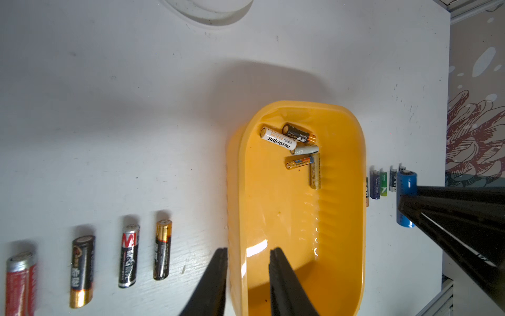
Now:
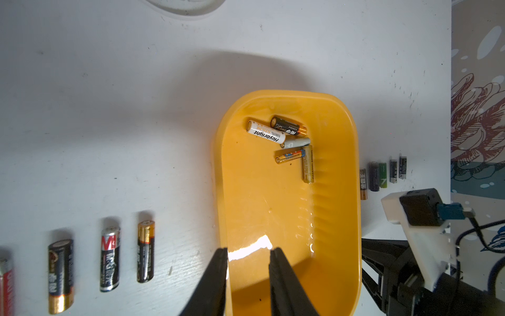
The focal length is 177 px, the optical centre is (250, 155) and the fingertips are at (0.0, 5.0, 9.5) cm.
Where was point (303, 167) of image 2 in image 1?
[310, 173]
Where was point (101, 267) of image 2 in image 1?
[121, 263]
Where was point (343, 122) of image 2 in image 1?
[351, 132]
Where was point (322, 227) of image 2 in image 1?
[326, 231]
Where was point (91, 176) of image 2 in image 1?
[114, 175]
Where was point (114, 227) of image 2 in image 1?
[134, 225]
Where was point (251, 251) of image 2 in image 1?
[260, 252]
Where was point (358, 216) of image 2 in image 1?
[363, 221]
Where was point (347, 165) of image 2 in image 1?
[353, 172]
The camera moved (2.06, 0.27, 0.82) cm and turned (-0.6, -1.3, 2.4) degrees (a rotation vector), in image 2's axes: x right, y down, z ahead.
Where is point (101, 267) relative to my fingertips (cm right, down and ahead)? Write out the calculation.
Match in image 1: (121, 263)
Lens distortion: small
Without the rotation = (121, 263) rotated by (0.6, 1.3, -2.4) degrees = (132, 264)
Parallax in x = 132 - 101 = 31 px
Pixels from centre = 132 - 250 = -118 px
Depth = (focal length * move right - pixels from centre * move ahead) / parallax = (177 * 2.06 - (-118) * 0.82) / 31 = (364.62 - (-96.76)) / 31 = 461.38 / 31 = 14.9 cm
Right of the camera: about -12.5 cm
Down from the camera: about 8.8 cm
Offset = (right, down, depth) - fingertips = (-12.5, 8.8, 14.9) - (0.0, 5.0, 9.5) = (-12.5, 3.8, 5.4) cm
Between the fingers? no
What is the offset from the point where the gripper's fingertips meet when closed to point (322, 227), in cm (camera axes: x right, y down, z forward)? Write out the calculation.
Match in image 1: (326, 231)
Lens distortion: small
Without the rotation = (326, 231) rotated by (0.6, 1.3, -2.4) degrees = (334, 226)
Parallax in x = 334 - 322 = 12 px
Pixels from centre = 334 - 250 = 84 px
Depth = (focal length * move right - pixels from centre * move ahead) / parallax = (177 * 2.06 - 84 * 0.82) / 12 = (364.62 - 68.88) / 12 = 295.74 / 12 = 24.6 cm
Right of the camera: about 10.1 cm
Down from the camera: about 9.4 cm
Offset = (right, down, depth) - fingertips = (10.1, 9.4, 24.6) - (0.0, 5.0, 9.5) = (10.1, 4.4, 15.1) cm
Between the fingers? no
